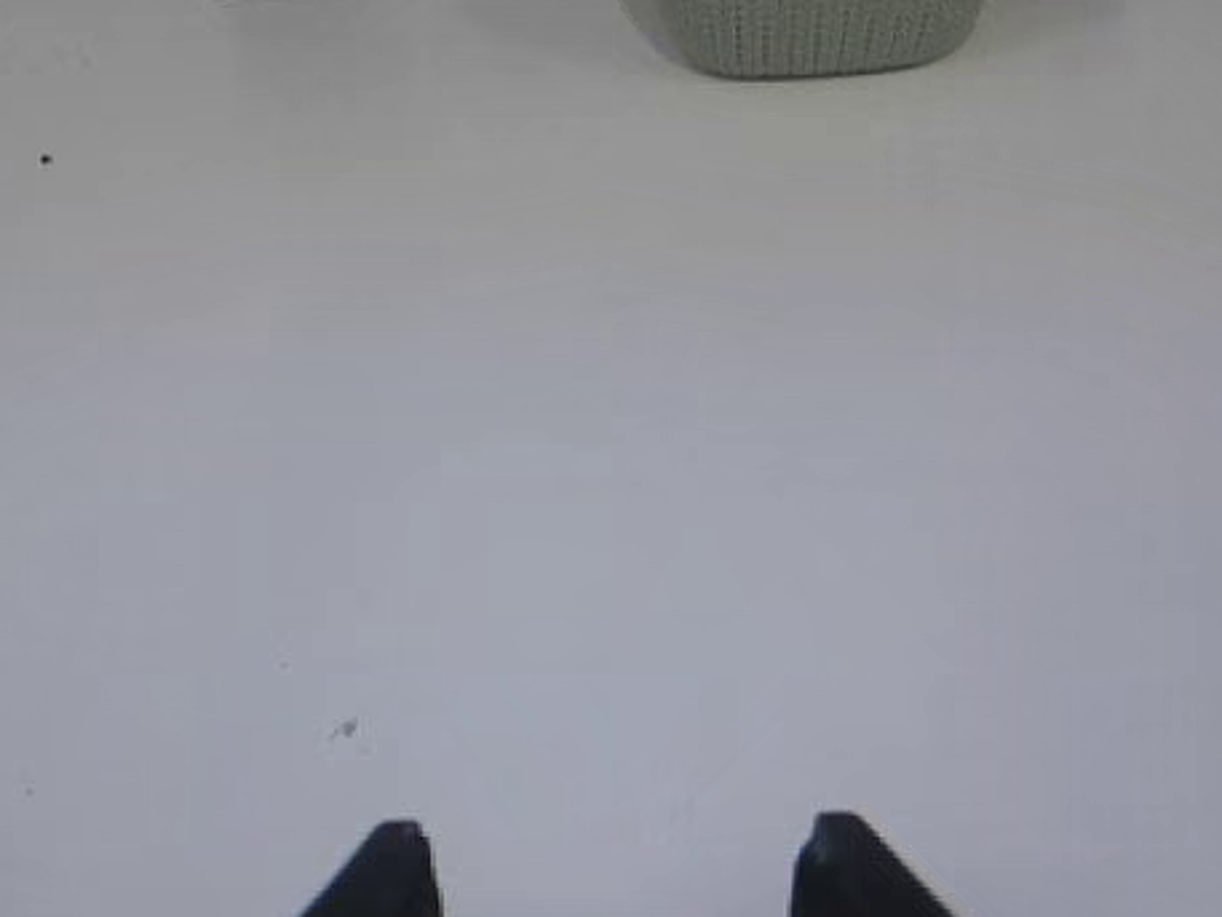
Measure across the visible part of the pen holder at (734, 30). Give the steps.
Real span ≈ 11.7 cm
Opposite edges: (675, 33), (969, 33)
Span in the image = 969 − 675 = 294 px
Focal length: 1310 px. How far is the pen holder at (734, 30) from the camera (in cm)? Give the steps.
Depth = focal length × real span / span in the image = 1310 × 11.7 / 294 = 52.1 cm
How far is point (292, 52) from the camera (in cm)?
57.5
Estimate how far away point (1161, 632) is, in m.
0.39
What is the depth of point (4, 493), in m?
0.45
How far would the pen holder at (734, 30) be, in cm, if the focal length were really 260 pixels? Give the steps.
Depth = focal length × real span / span in the image = 260 × 11.7 / 294 = 10.3 cm
